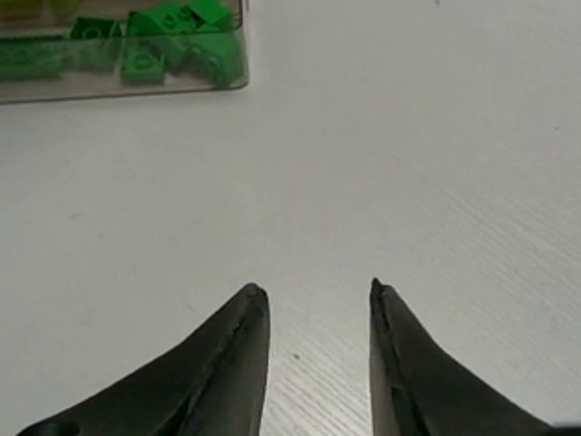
Point column 6, row 100 — depth?
(A) 4477 millimetres
(B) 2221 millimetres
(C) 547 millimetres
(D) 1102 millimetres
(C)
Depth of point column 160, row 114 from the viewer?
(A) 536 millimetres
(B) 255 millimetres
(A)
Is it point column 50, row 22 or point column 228, row 245 that's farther from the camera?
(A) point column 50, row 22
(B) point column 228, row 245
(A)
